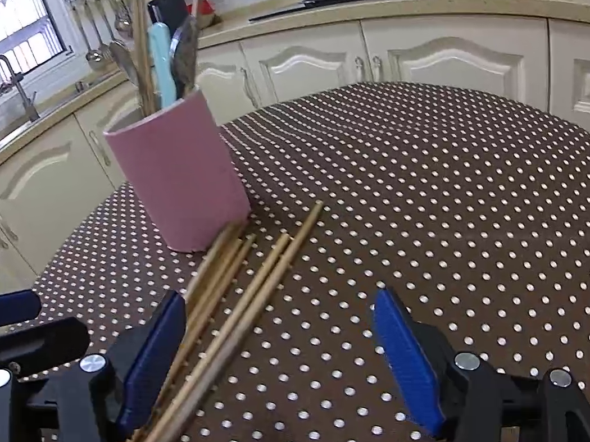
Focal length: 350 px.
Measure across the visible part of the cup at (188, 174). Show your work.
Real size ≈ 7.6 cm
Edge pixels: (139, 198), (230, 155)
Size in pixels = √((230 - 139)² + (198 - 155)²) = 101 px
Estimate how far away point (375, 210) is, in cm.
25.1
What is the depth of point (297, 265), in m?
0.23
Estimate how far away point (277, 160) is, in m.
0.35
